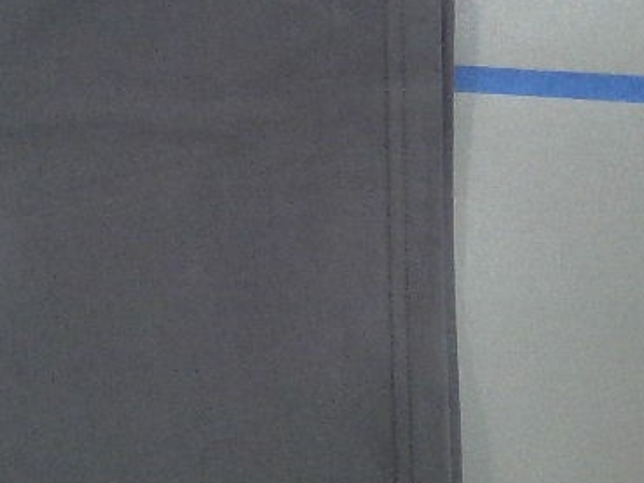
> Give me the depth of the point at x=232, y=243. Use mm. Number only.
311
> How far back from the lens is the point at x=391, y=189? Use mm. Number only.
311
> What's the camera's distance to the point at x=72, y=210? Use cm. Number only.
31.1
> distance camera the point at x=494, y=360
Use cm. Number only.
31.3
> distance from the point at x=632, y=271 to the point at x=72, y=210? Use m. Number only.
0.214
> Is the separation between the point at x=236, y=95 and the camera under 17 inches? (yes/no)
Yes.
